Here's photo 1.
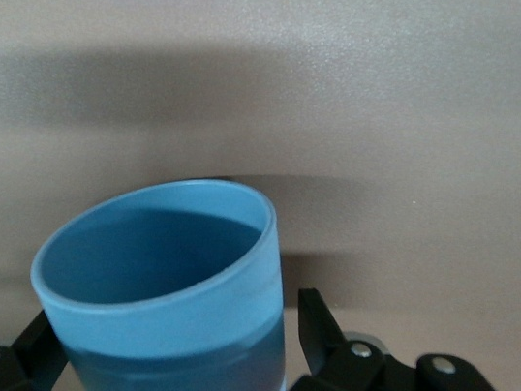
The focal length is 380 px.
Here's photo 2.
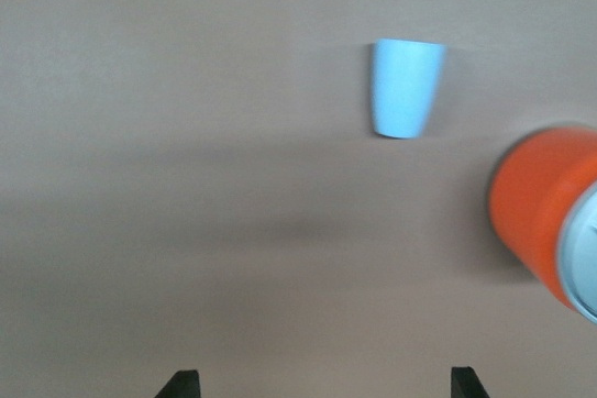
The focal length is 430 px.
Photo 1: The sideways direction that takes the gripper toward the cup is left.
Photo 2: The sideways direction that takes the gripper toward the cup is right.
